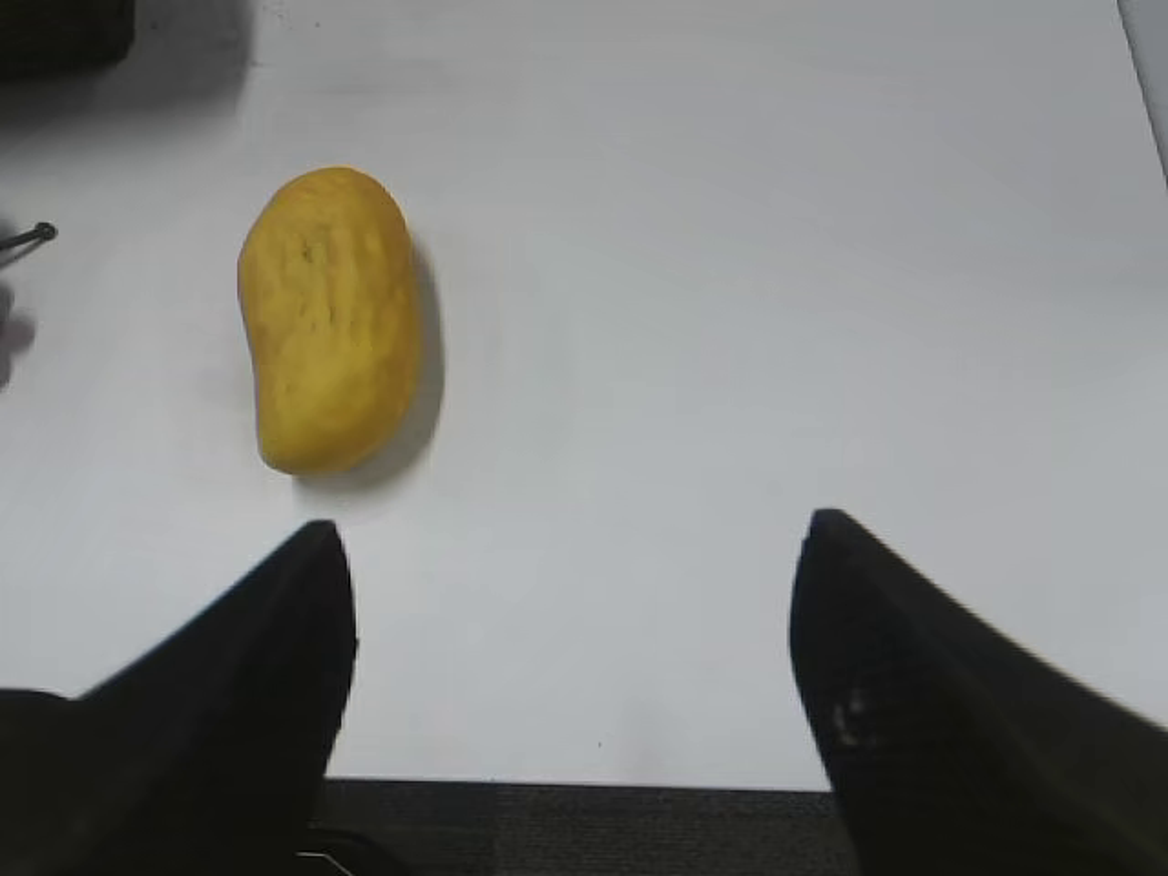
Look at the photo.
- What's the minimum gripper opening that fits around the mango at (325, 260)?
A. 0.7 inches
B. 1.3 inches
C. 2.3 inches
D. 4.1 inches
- C
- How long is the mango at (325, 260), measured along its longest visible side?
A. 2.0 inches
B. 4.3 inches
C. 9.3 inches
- B
